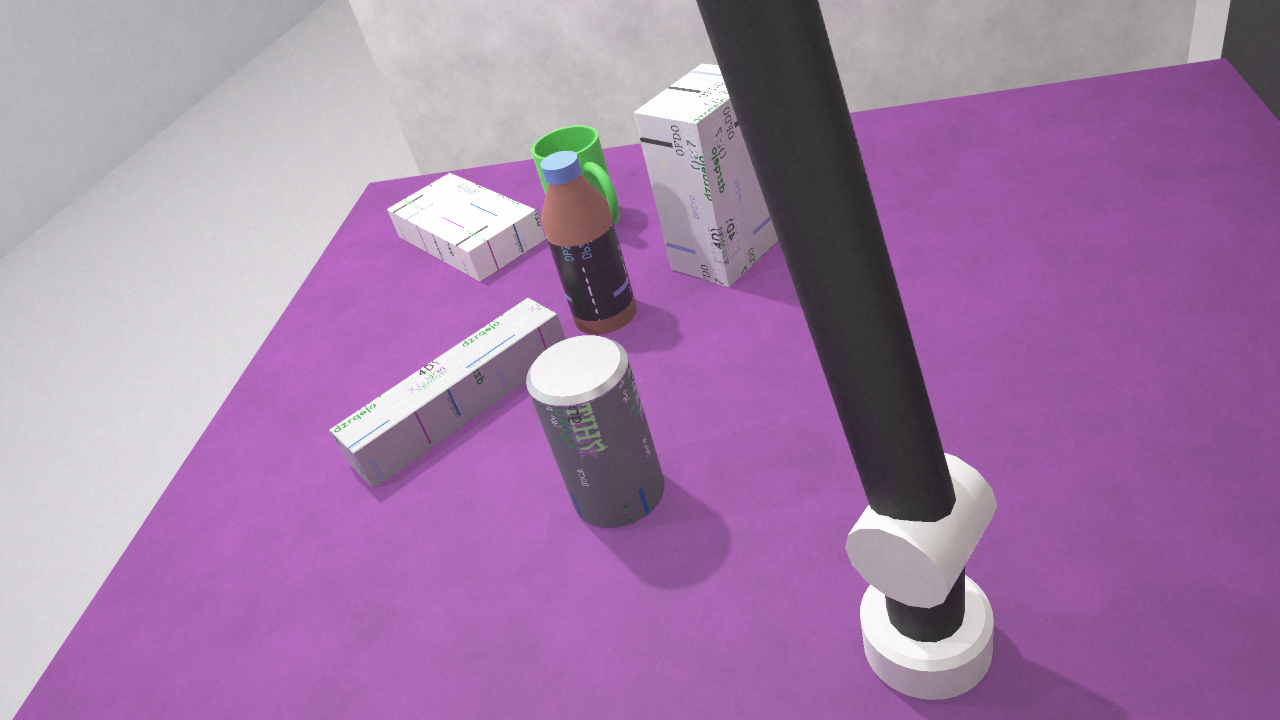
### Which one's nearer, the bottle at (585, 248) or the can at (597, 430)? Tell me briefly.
The can, I think.

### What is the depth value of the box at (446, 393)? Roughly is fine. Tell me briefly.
It's roughly 74 centimetres from the lens.

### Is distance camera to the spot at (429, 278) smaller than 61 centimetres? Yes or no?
no

